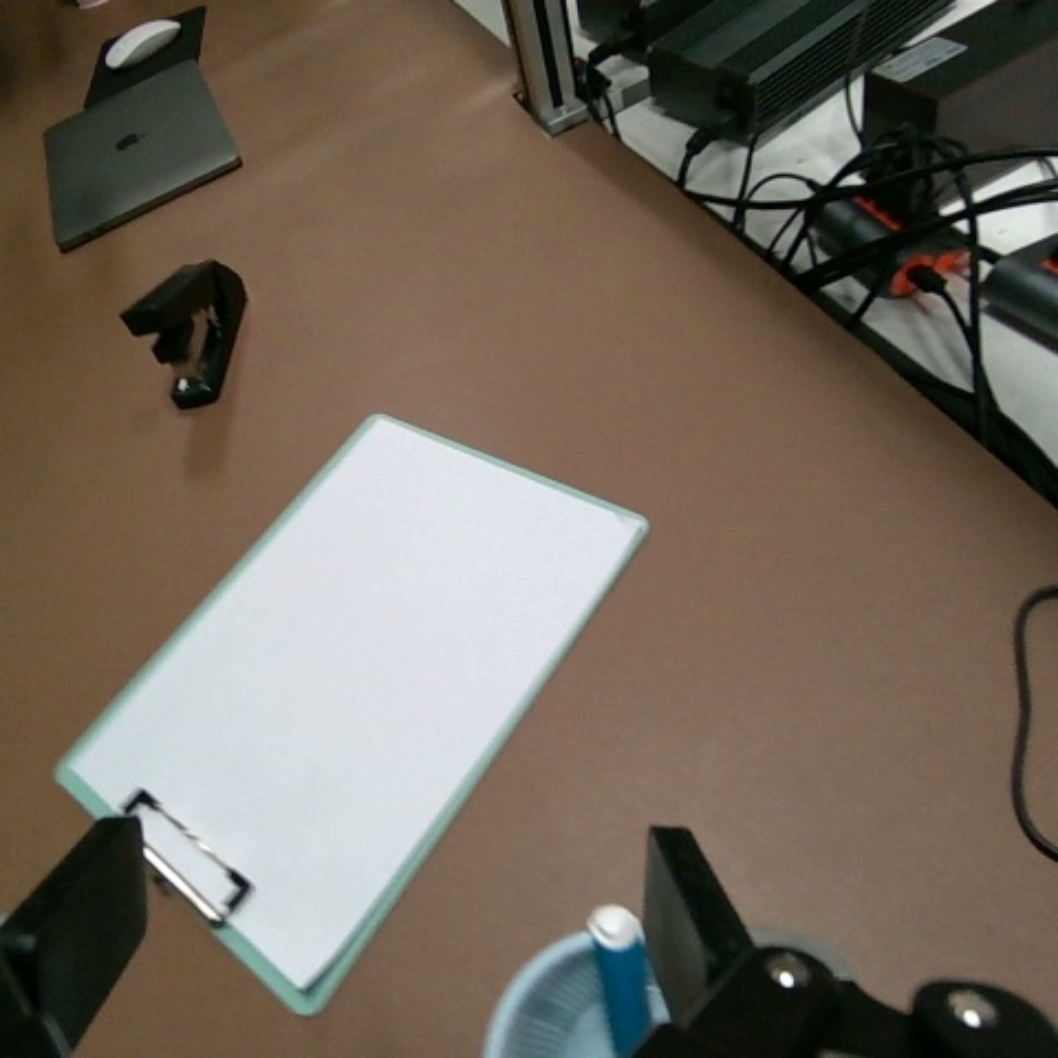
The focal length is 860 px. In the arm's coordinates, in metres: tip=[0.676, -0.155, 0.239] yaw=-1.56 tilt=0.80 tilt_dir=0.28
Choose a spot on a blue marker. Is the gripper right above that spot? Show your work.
Blue marker: at (618, 937)
Where the gripper would land: (547, 977)
Error right in the image ≈ 0.027 m
Error up in the image ≈ 0.006 m
Image right, in the arm's axes = (cos(yaw), sin(yaw)) = (cos(-1.56), sin(-1.56)) = (0.011, -1.000)
Image up, in the arm's axes = (-sin(yaw), cos(yaw)) = (1.000, 0.011)
Move = error right * image right + error up * image up = 0.027 * (0.011, -1.000) + 0.006 * (1.000, 0.011) = (0.006, -0.027) m
Goal = tip + move = (0.676, -0.155) + (0.006, -0.027) = (0.682, -0.182) m
Distance to move = sqrt(0.006^2 + (-0.027)^2) = 0.028 m
Lined up (within 0.02 m)? 0.028 >= 0.02, so no
